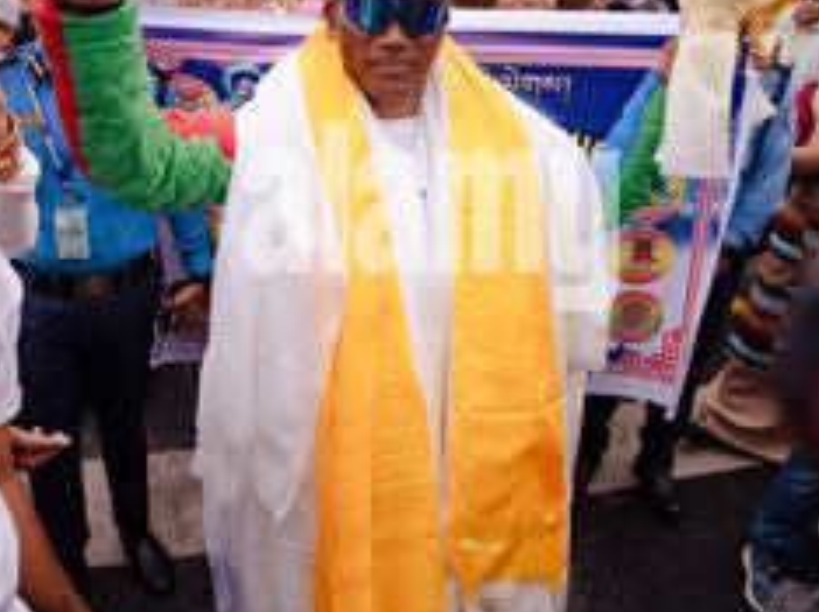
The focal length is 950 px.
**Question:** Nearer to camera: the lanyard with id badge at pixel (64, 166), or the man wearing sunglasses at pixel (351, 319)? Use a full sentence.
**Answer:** Of the lanyard with id badge at pixel (64, 166) and the man wearing sunglasses at pixel (351, 319), nearest the camera position is the man wearing sunglasses.

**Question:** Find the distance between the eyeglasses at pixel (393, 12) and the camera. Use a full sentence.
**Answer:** Measured from the camera, the eyeglasses at pixel (393, 12) are 1.46m away.

